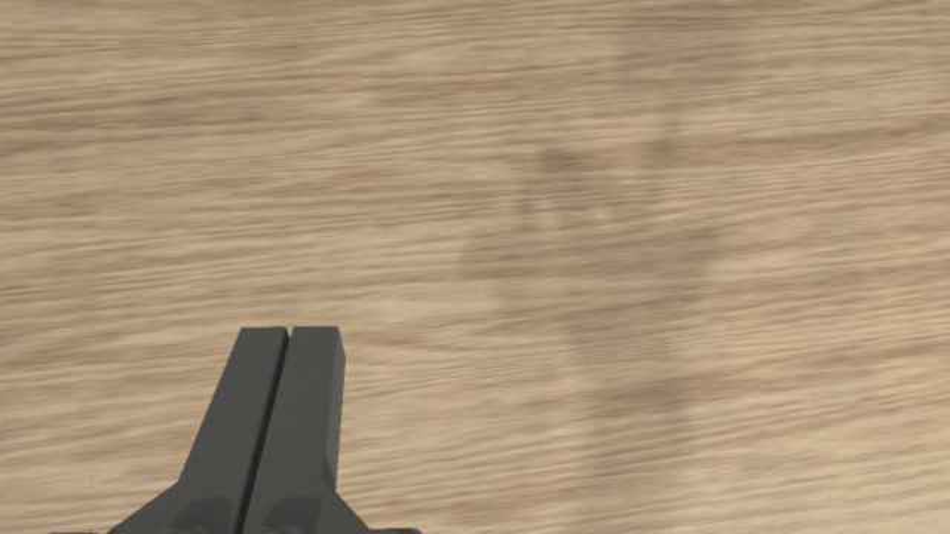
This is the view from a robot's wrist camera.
1. Give the horizontal offset in the image from the fingertips to the spot at pixel [67, 57].
a. 23.4 centimetres left
b. 23.4 centimetres right
a.
2. What is the Euclidean distance from the gripper fingertips to the spot at pixel [867, 337]?
a. 65.0 centimetres
b. 43.6 centimetres
b.
3. What's the range from the camera to the spot at pixel [636, 267]?
a. 75.9 centimetres
b. 42.5 centimetres
c. 241.6 centimetres
d. 135.4 centimetres
b.
